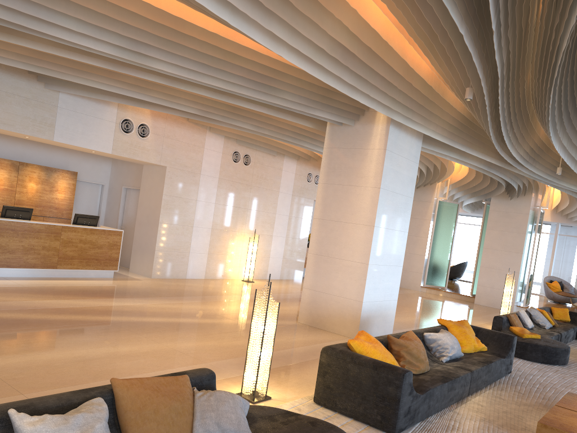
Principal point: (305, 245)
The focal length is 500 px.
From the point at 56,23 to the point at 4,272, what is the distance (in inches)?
201

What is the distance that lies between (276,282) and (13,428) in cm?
1195

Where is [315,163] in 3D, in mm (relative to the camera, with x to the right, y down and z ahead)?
(300, -2586, 15850)

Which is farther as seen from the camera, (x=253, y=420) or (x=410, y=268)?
(x=410, y=268)

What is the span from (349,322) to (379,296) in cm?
73

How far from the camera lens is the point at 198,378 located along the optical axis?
3.45 metres

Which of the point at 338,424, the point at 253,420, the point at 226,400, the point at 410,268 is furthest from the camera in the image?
the point at 410,268

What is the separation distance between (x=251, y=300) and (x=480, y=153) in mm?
5456

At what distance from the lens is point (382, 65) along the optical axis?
6.33 metres

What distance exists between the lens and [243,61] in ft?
22.5

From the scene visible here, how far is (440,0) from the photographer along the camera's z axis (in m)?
4.12

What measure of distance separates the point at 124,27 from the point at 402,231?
5.40m

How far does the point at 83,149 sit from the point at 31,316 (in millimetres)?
4663

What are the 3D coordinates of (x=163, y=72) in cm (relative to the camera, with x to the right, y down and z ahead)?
(-196, -237, 686)

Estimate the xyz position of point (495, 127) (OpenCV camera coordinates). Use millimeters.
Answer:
(2975, -1849, 7857)

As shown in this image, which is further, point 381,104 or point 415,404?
point 381,104

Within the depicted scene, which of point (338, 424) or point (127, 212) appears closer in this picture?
point (338, 424)

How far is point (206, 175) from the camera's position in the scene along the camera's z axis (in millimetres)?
12411

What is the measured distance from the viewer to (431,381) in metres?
5.10

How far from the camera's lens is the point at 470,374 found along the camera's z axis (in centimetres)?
577

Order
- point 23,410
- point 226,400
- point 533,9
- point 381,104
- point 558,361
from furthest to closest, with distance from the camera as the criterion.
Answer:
point 558,361
point 381,104
point 533,9
point 226,400
point 23,410

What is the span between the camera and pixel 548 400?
620 centimetres

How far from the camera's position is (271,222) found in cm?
1458
